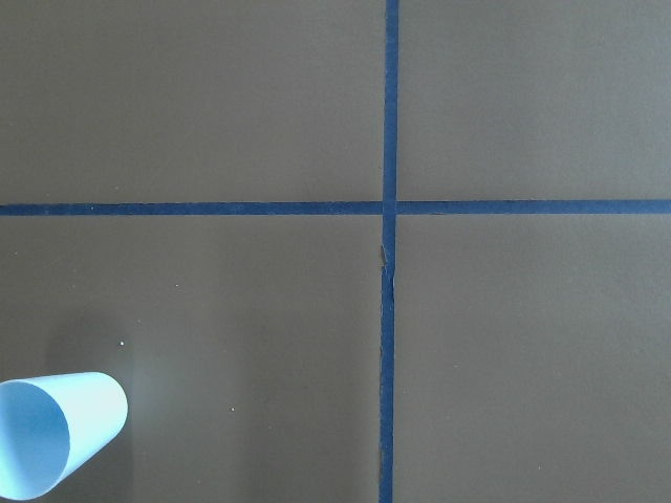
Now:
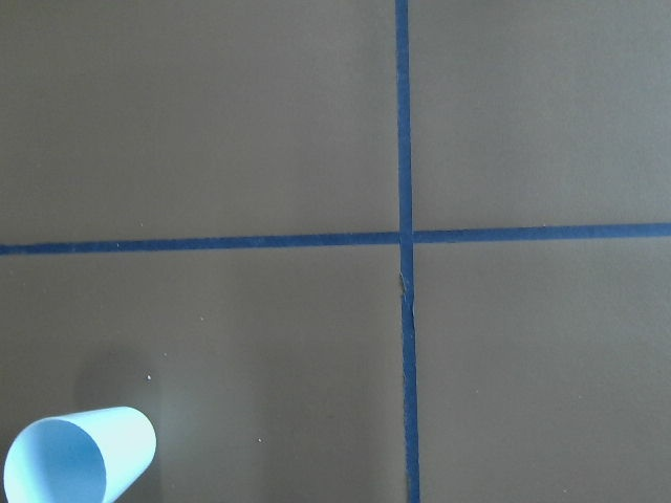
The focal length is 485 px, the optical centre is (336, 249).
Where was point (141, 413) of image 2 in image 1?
[112, 379]
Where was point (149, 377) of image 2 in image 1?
[122, 343]
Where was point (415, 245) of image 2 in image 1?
[398, 216]
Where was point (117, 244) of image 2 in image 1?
[92, 207]
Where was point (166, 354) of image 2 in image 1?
[140, 321]
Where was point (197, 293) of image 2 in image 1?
[173, 260]
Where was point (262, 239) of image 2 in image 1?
[241, 205]
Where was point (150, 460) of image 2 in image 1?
[120, 426]
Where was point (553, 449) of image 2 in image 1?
[529, 427]
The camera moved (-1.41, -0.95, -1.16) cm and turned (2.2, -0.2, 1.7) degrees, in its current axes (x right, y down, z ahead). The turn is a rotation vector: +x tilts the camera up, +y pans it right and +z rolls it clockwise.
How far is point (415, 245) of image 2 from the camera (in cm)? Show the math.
Match in image 1: (398, 216)
Lens distortion: small
Without the rotation = (398, 216) rotated by (-2.2, 0.2, -1.7) degrees = (399, 233)
Shift in x = 399 - 415 = -16 px
Pixels from centre = 399 - 336 = 63 px
Depth = (focal length * move right - pixels from centre * move ahead) / shift = (485 * (-1.41) - 63 * (-1.16)) / (-16) = (-683.85 - (-73.08)) / (-16) = -610.77 / (-16) = 38.2 cm
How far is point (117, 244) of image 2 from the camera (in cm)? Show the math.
Match in image 1: (92, 207)
Lens distortion: small
Without the rotation = (92, 207) rotated by (-2.2, 0.2, -1.7) degrees = (94, 233)
Shift in x = 94 - 117 = -23 px
Pixels from centre = 94 - 336 = -242 px
Depth = (focal length * move right - pixels from centre * move ahead) / shift = (485 * (-1.41) - (-242) * (-1.16)) / (-23) = (-683.85 - 280.72) / (-23) = -964.57 / (-23) = 41.9 cm
